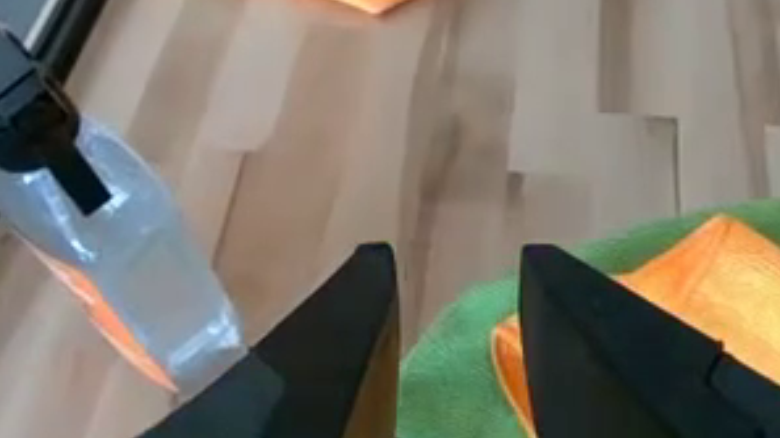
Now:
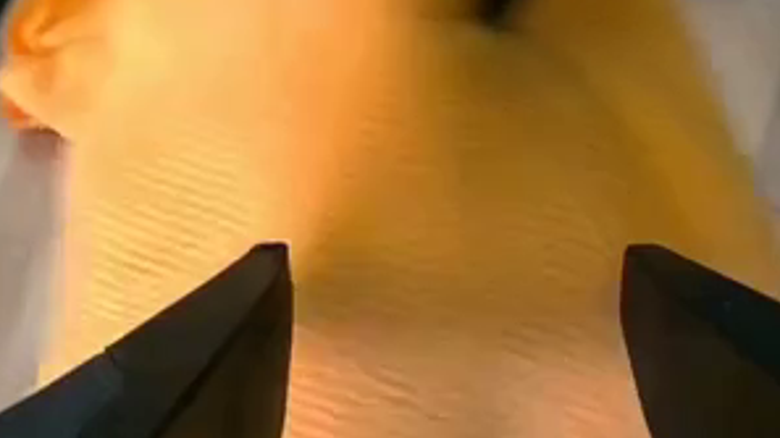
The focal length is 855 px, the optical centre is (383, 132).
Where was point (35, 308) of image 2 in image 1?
[218, 106]
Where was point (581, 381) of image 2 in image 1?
moved
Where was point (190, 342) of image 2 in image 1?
on the gripper
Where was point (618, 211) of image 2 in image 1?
moved
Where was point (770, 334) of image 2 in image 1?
on the gripper
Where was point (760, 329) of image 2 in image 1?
on the gripper
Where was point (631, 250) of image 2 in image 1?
on the gripper
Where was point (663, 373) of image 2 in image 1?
on the gripper
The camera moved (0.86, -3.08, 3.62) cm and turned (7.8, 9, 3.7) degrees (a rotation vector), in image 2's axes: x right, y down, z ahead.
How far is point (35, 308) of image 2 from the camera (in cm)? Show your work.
In image 1: (218, 106)
Lens distortion: small
Without the rotation = (218, 106) rotated by (-7.8, -9, -3.7) degrees = (74, 240)
Shift in y = 240 − 308 = -68 px
Pixels from centre = 240 − 132 = 108 px
Depth = (focal length × move down − pixels from centre × move ahead) / shift = (855 × (-3.08) − 108 × 3.62) / (-68) = (-2633.4 − 390.96) / (-68) = -3024.36 / (-68) = 44.5 cm
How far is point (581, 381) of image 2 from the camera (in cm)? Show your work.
In image 1: it moved, so can't triangulate
Depth by eye ≈ 11.3 cm
